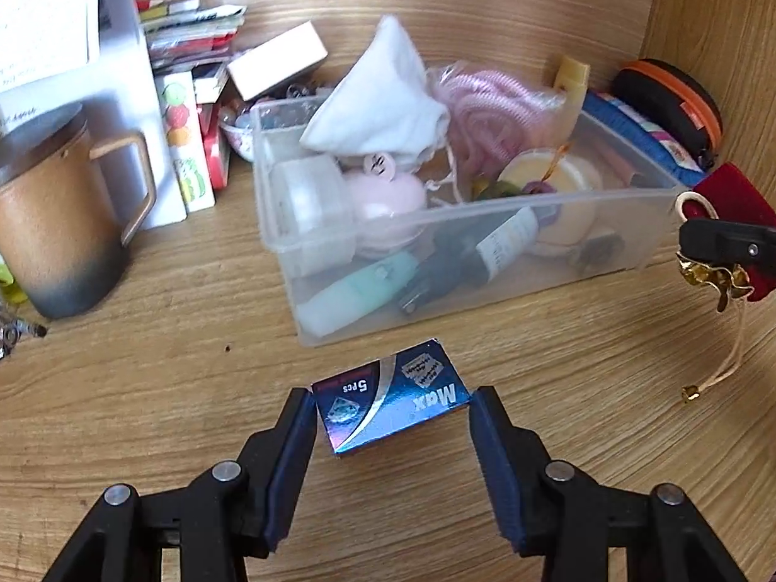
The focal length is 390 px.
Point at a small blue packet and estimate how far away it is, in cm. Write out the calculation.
Pixel: (371, 402)
Edge pixels: (323, 421), (454, 368)
Apparent span = √((454 − 323)² + (421 − 368)²) = 141 px
Physical span ≈ 4.7 cm
Distance = focal length × physical span ÷ apparent span = 390 × 4.7 ÷ 141 = 13.0 cm
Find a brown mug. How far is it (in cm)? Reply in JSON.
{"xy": [64, 269], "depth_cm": 16.3}
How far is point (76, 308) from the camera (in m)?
0.183
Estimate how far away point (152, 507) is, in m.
0.065
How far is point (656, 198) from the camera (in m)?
0.194
